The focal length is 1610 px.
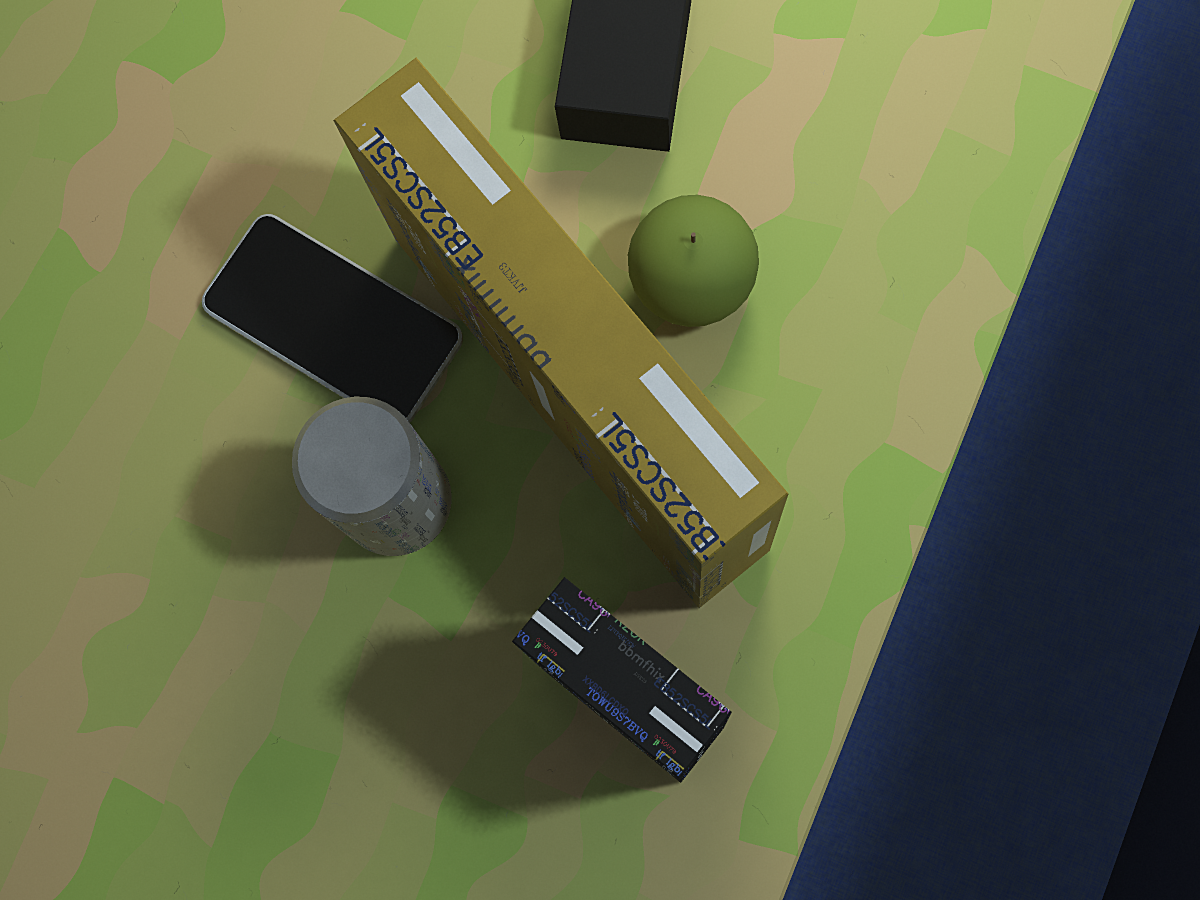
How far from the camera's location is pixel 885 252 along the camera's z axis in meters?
0.956

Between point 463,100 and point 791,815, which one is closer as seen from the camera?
point 791,815

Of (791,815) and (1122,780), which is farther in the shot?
(1122,780)

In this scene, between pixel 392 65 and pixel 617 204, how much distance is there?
168 mm

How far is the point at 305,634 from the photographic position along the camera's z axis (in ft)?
3.037

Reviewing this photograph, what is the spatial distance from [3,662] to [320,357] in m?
0.253

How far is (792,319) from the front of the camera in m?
0.950

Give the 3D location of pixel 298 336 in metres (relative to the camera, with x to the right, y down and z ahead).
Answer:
(-0.179, -0.067, 0.955)

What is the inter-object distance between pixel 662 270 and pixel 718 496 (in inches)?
7.47

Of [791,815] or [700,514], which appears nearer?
[700,514]

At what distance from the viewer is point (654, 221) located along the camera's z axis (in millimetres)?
903

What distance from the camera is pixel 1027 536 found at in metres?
1.722

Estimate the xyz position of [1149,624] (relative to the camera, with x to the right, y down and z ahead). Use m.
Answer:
(0.578, 0.183, 1.696)

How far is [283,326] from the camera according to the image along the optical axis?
957mm

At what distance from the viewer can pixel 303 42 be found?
100.4 cm

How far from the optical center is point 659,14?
94.3cm

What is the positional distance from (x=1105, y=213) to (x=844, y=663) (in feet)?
3.464
